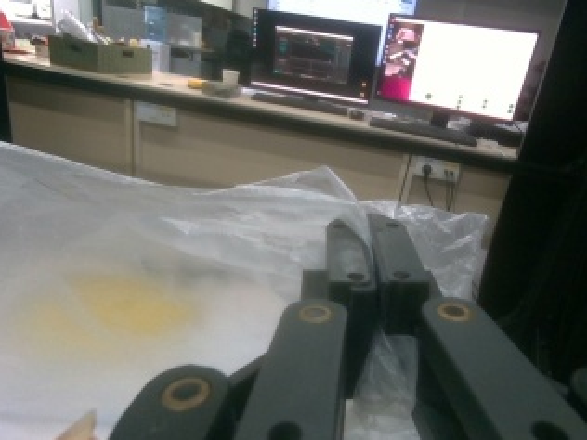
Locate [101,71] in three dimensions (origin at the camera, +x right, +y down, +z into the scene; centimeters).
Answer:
(-83.6, -65.0, 183.0)

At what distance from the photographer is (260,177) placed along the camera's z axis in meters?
1.80

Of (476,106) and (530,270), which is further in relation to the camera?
(476,106)

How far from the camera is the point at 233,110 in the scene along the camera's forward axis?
5.133 ft

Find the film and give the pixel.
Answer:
[435, 229]

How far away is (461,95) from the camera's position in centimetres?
168.4

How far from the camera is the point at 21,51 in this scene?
7.121 feet

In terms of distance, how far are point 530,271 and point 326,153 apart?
89.6 cm

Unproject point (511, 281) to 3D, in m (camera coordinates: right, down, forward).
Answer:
(0.734, 0.206, 1.294)

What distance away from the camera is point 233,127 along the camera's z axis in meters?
1.73

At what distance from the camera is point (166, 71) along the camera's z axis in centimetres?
226.6

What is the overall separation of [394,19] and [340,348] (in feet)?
6.36

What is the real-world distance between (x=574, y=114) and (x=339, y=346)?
1297 millimetres

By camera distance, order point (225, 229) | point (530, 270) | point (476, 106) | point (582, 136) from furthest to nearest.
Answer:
1. point (476, 106)
2. point (530, 270)
3. point (582, 136)
4. point (225, 229)

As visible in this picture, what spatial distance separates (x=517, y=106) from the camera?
5.218 ft

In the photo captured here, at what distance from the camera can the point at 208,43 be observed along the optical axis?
7.462 feet

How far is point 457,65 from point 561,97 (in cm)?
67.3

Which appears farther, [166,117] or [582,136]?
[166,117]
